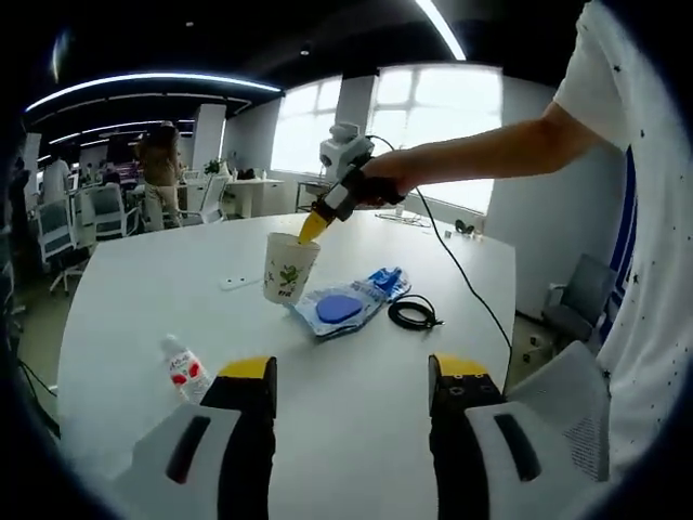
Which of the paper cup or the small plastic bottle at pixel (188, 374) leaves more empty space between itself and the top of the image?
The small plastic bottle

With pixel rows counted downward from the top edge, which has the smaller row number, the paper cup or the small plastic bottle at pixel (188, 374)?
The paper cup

